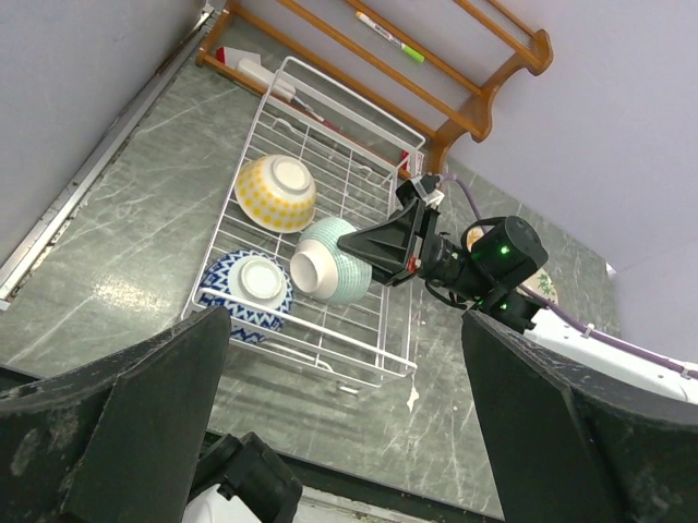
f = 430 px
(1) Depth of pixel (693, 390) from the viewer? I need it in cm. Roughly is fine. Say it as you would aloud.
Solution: forty-two centimetres
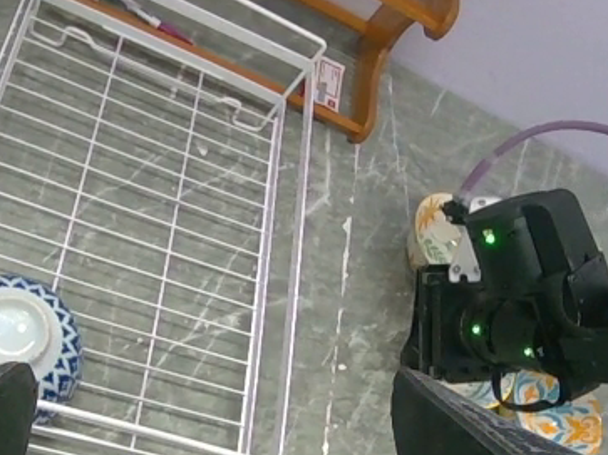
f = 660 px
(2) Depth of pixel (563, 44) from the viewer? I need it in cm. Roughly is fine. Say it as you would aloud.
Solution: eighty-seven centimetres
